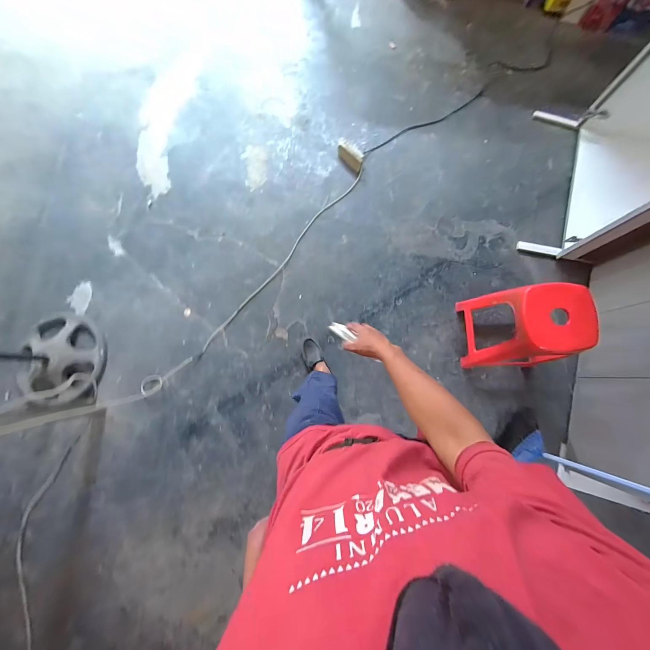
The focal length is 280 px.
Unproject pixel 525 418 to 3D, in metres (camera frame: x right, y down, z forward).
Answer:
(0.901, 0.422, 1.260)

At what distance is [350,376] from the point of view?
54.74 inches

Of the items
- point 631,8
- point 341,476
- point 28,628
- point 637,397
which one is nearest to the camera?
point 341,476

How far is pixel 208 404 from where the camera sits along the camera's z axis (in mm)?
1411

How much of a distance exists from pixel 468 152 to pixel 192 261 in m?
1.700

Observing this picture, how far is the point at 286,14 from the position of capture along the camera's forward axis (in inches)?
72.60

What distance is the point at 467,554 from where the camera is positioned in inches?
8.09

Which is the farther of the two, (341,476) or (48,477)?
(48,477)

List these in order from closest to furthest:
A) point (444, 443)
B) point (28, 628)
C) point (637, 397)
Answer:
point (444, 443)
point (637, 397)
point (28, 628)

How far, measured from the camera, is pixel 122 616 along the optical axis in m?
1.244

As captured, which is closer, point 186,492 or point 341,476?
point 341,476

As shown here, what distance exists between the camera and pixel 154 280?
153.8 centimetres

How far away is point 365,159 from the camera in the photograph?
1.624 meters

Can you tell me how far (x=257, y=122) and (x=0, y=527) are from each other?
98.88 inches

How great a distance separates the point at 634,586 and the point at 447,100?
2.161 meters

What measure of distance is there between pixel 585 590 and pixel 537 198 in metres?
1.862

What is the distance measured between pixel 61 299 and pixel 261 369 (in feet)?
3.829

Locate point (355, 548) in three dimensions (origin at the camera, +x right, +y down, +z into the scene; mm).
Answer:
(26, 193, 242)

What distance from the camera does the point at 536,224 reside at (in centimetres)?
147.3

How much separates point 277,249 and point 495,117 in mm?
1503

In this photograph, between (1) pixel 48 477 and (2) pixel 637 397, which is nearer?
(2) pixel 637 397

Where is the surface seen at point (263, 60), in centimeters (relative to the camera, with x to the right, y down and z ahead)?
(-40.1, -171.7, 181.9)

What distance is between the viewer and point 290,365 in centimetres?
140.7
